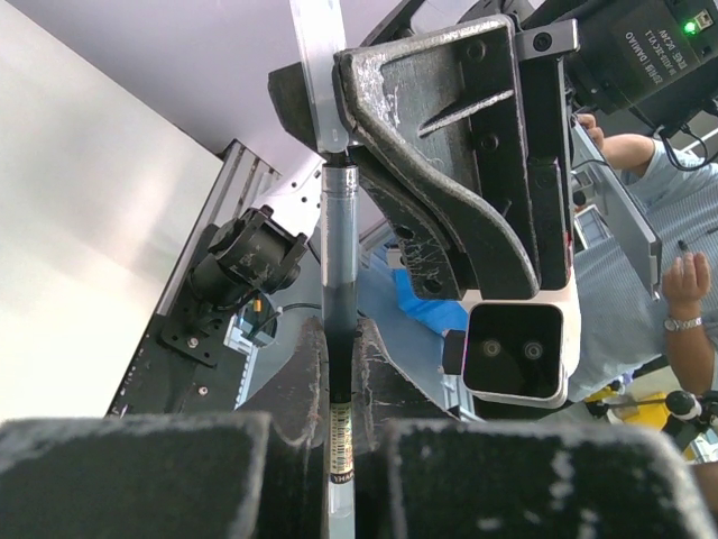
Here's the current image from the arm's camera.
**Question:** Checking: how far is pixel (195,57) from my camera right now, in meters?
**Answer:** Looks like 0.700 m.

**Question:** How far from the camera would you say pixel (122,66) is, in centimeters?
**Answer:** That's 70.7 cm.

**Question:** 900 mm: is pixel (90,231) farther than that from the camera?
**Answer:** nope

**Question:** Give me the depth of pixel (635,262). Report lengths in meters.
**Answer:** I'd estimate 0.818 m.

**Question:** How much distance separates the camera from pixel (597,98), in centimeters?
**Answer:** Roughly 22.3 cm from the viewpoint.

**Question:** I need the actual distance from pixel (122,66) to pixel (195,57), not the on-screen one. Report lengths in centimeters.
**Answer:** Estimated: 11.3 cm.

